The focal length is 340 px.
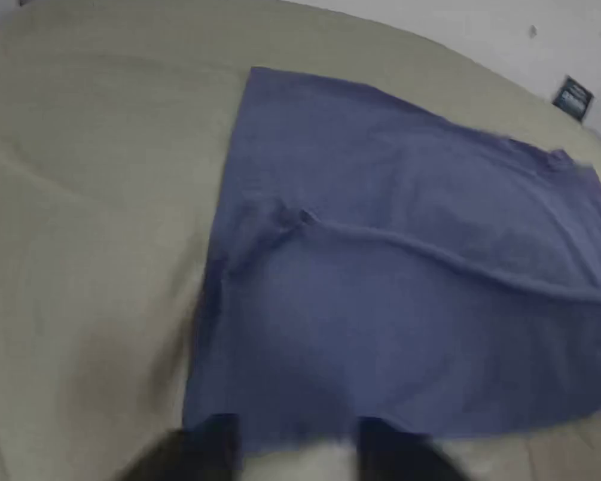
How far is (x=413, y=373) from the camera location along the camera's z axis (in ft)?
0.578

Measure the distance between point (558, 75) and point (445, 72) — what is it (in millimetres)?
723

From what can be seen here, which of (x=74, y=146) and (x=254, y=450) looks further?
(x=74, y=146)

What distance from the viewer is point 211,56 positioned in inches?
14.73

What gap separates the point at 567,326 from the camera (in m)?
0.232

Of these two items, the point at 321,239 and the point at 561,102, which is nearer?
the point at 321,239

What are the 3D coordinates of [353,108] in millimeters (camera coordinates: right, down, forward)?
(57, -145, 352)

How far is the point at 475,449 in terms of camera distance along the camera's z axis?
15.6cm

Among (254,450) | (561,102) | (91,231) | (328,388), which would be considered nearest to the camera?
(254,450)

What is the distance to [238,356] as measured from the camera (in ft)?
0.528

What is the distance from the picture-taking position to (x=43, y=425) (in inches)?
4.47

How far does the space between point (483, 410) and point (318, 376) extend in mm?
110

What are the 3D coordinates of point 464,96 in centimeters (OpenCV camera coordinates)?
(28.2, -25.8, 51.9)

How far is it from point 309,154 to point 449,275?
5.75 inches

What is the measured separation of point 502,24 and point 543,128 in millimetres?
493

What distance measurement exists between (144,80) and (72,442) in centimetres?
32.9

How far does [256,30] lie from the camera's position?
48.5cm

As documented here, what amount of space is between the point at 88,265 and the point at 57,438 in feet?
0.321

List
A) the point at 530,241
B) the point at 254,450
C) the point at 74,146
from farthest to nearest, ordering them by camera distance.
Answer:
the point at 530,241 → the point at 74,146 → the point at 254,450

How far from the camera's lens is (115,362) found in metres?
0.143

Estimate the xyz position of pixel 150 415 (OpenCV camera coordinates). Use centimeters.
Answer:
(-7.0, 7.9, 13.3)

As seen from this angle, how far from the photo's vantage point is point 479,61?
908mm

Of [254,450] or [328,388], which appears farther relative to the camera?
[328,388]
